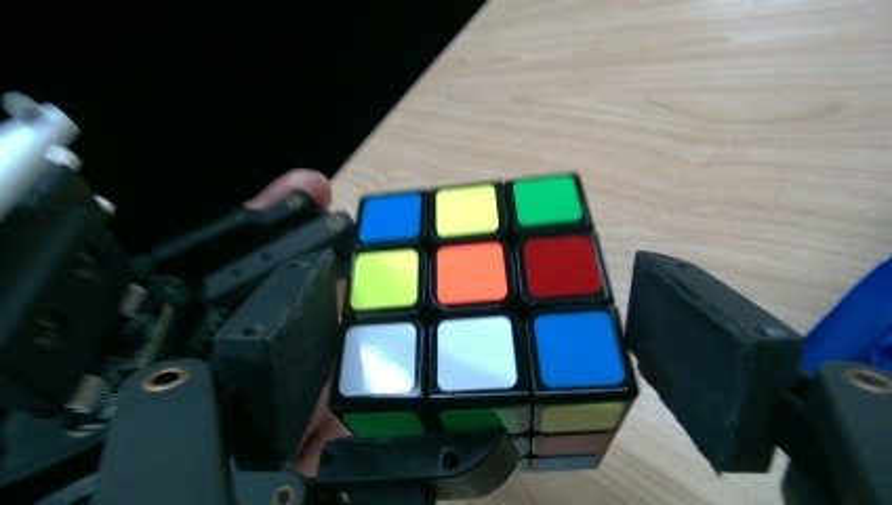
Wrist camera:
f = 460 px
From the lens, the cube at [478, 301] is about 10.2 cm away.
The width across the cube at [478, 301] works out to 5.2 cm.
